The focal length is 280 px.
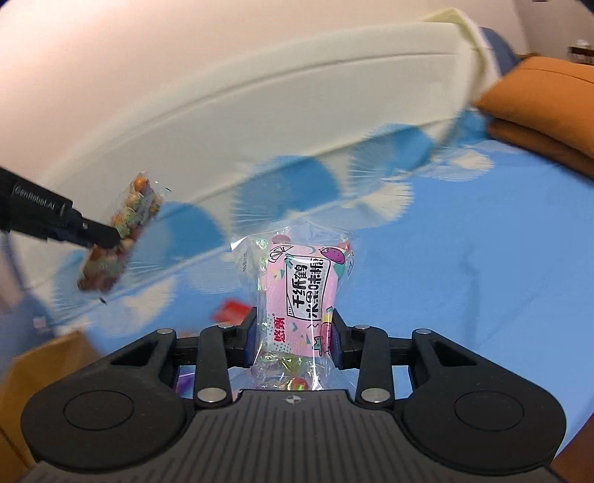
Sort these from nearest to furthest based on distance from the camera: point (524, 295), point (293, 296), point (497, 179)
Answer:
point (293, 296) → point (524, 295) → point (497, 179)

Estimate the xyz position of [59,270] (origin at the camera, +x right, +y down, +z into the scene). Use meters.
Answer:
(-0.645, 0.058, 0.557)

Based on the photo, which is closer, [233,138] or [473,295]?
[473,295]

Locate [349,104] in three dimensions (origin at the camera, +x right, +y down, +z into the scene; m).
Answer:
(0.134, -0.349, 0.599)

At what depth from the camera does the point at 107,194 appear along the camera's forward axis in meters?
0.55

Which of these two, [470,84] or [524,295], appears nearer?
[524,295]

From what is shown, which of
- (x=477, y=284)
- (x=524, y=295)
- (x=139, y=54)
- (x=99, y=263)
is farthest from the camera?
(x=139, y=54)

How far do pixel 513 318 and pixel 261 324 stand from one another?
1.012ft

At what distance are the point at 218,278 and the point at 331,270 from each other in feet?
1.52

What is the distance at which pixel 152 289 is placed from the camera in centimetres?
61.0

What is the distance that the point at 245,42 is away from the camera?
0.61 meters

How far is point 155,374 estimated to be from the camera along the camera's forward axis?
0.203ft

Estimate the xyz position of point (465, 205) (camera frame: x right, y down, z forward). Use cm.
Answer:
(33.2, -8.4, 46.2)

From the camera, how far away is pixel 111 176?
0.54m

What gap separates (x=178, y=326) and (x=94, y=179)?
42.0cm

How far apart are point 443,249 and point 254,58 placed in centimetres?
57.6

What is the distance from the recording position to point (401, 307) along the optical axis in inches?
13.50

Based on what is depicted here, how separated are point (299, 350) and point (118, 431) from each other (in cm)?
8.7

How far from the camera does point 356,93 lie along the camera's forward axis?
594mm

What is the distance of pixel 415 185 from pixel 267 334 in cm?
57.8

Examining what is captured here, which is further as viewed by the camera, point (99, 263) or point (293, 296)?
point (99, 263)

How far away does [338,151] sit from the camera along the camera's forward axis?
0.62 m

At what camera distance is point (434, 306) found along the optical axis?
32.2 centimetres
